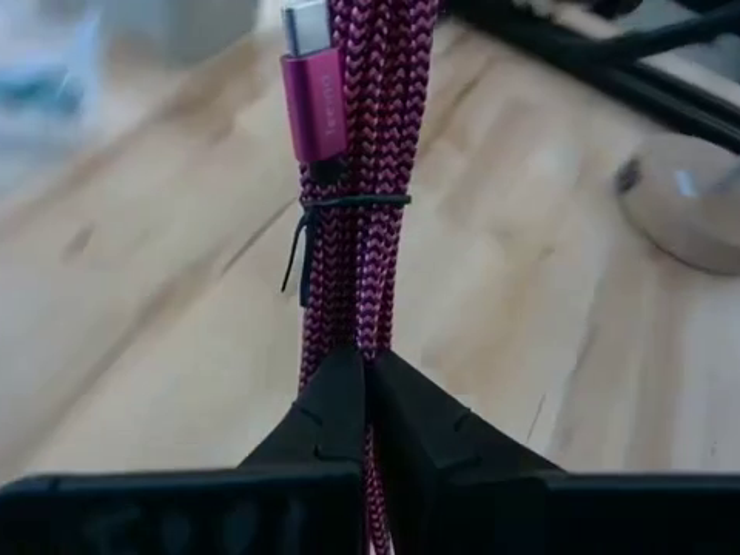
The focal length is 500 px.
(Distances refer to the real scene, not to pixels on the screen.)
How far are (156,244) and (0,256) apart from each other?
0.08m

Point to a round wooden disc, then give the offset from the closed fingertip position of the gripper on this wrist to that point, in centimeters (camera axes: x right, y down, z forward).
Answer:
(705, 196), offset (29.1, -9.1, 35.0)

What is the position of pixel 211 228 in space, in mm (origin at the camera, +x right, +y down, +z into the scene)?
(-101, -31, 312)

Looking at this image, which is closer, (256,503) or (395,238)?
(256,503)

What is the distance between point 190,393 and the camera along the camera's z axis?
25.7 centimetres

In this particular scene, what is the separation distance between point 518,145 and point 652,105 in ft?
0.64

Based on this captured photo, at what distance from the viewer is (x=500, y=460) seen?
0.203 feet

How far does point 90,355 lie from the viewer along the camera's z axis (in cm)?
24.8

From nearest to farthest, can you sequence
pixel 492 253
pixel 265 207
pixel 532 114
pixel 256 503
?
pixel 256 503 < pixel 265 207 < pixel 492 253 < pixel 532 114

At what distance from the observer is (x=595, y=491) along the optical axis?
36mm

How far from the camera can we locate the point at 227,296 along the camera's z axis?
29.2 cm

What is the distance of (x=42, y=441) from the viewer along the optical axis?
0.728 ft

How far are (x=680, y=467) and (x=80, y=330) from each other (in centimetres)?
38.0

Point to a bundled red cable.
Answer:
(353, 185)

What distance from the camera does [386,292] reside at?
10.3 cm

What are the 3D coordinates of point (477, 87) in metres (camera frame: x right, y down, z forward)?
(0.103, -0.186, 0.497)

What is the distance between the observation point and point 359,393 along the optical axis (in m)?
0.08

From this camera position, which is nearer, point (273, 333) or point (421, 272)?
point (273, 333)

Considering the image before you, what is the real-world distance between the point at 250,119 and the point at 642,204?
0.33 m
